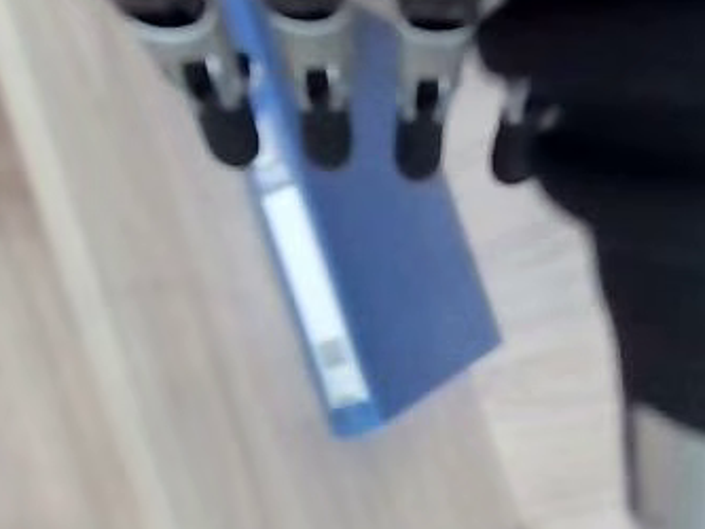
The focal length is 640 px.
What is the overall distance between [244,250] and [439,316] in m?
0.16

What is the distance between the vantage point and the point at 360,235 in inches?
15.68

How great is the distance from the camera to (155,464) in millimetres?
273

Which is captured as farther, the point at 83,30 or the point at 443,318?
the point at 443,318

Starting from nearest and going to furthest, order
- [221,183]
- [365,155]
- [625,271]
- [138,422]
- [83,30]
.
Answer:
1. [625,271]
2. [138,422]
3. [83,30]
4. [221,183]
5. [365,155]

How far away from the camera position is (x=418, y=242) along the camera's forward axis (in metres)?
0.46

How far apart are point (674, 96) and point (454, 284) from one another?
45.5cm

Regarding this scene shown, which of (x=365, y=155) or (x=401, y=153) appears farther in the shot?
(x=365, y=155)

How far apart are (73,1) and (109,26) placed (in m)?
0.02

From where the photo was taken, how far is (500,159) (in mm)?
130

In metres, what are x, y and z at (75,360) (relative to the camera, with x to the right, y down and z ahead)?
(-0.274, 0.096, 0.662)

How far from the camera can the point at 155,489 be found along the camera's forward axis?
0.888 ft

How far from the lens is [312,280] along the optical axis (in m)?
0.37

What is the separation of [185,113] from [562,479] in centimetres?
40.6

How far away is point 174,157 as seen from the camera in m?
0.34

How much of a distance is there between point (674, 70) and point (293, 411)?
1.080 ft

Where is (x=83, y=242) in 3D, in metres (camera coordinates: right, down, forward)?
(-0.111, -0.009, 0.279)

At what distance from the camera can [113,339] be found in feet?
0.91

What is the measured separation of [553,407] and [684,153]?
1.670 ft

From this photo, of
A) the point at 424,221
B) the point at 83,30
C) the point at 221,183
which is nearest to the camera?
the point at 83,30

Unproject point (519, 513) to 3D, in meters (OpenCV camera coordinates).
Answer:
(0.146, 0.218, 0.542)

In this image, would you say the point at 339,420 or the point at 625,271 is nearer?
the point at 625,271

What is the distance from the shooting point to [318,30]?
0.12m
